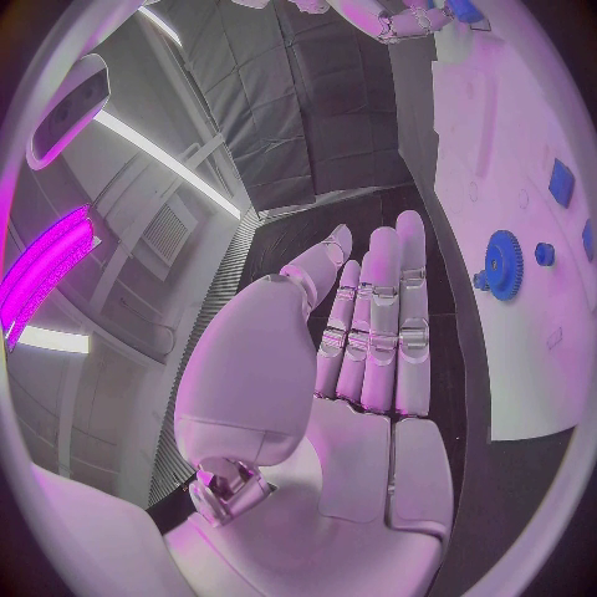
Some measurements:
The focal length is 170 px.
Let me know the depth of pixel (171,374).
101.7 cm
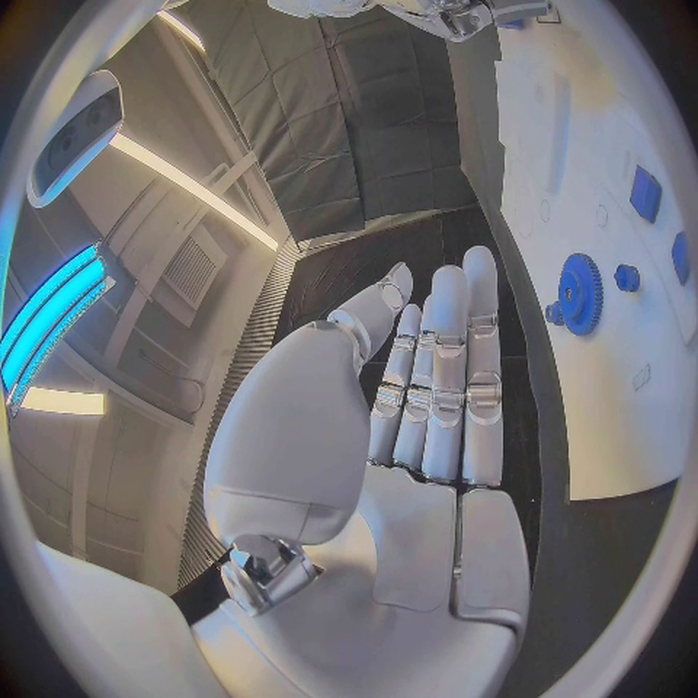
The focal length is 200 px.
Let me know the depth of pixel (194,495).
84.9 cm
